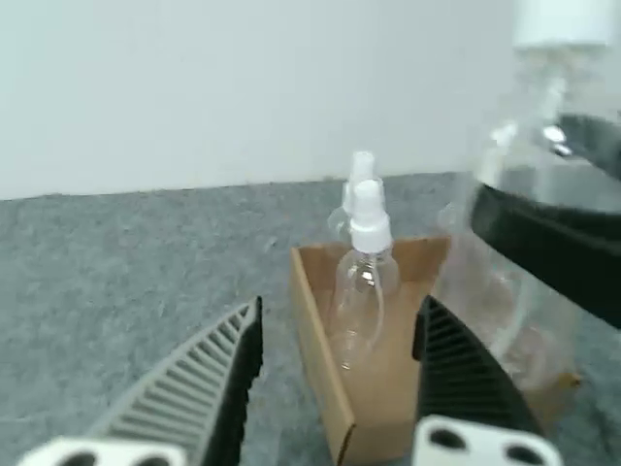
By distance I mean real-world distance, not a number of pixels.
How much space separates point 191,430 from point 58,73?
0.441 m

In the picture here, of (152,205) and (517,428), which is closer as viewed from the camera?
(517,428)

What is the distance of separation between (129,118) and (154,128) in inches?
1.01

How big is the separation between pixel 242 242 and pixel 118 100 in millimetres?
206

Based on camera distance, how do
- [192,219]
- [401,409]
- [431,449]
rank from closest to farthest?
1. [431,449]
2. [401,409]
3. [192,219]

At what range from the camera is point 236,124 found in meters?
0.482

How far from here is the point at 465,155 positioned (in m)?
0.566

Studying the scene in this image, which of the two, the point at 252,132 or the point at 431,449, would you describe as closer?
the point at 431,449

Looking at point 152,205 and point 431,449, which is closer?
point 431,449

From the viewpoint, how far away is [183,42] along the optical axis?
416 millimetres

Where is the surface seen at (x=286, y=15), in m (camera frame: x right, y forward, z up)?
(-0.022, 0.417, 0.210)

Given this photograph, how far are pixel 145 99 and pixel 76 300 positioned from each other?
22.6cm

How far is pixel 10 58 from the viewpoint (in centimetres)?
39.8

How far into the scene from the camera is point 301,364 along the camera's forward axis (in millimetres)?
297

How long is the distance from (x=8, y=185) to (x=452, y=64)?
497 millimetres

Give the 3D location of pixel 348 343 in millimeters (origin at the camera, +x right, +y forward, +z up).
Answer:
(28, 318, -77)

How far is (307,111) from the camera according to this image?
489 mm

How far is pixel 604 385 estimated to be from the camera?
289mm

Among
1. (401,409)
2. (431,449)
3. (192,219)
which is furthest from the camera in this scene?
(192,219)

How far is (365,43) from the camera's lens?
450mm

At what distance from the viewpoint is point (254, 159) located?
0.510 meters

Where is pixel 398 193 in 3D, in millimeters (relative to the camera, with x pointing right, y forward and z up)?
(108, 531, 52)

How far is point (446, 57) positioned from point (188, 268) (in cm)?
35.4
